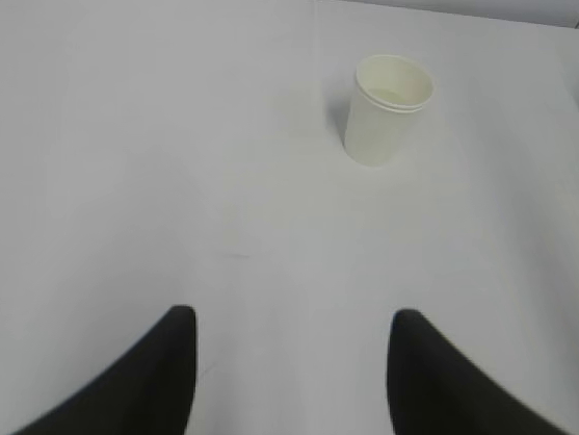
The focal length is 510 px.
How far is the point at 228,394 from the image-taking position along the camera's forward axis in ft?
1.06

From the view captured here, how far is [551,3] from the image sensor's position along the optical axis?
690 millimetres

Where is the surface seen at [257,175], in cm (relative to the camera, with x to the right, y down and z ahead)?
(-2.8, -3.7, 44.5)

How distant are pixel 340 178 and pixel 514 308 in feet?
0.57

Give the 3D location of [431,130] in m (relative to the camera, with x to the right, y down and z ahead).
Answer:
(0.146, -0.089, 0.519)

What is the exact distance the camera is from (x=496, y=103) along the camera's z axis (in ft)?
1.85

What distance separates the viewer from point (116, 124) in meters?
0.46

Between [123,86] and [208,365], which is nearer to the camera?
[208,365]

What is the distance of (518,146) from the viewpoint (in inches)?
20.53

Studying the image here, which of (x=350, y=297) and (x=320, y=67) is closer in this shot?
(x=350, y=297)

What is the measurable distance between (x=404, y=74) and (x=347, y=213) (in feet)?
0.45

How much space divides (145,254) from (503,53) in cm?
51.0

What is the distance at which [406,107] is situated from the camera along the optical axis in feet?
1.35

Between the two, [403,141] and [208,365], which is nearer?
[208,365]

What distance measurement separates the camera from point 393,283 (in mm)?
394

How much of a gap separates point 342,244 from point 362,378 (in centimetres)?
10.9

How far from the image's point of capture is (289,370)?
339mm

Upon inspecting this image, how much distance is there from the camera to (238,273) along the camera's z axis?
1.244 feet

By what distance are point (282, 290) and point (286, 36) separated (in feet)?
1.12

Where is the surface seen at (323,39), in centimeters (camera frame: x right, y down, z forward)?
(4.1, -21.1, 59.8)

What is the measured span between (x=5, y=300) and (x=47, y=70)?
0.25 m
